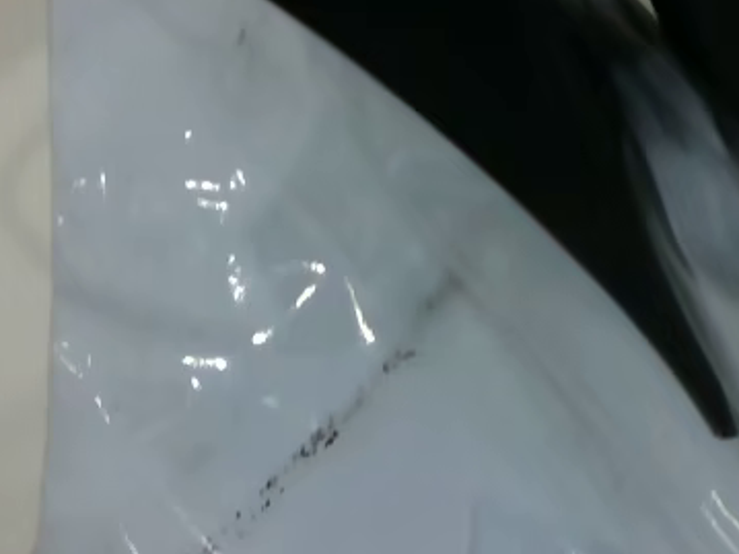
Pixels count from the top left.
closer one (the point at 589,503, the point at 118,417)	point at 589,503
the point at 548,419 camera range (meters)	0.260
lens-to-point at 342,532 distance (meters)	0.269
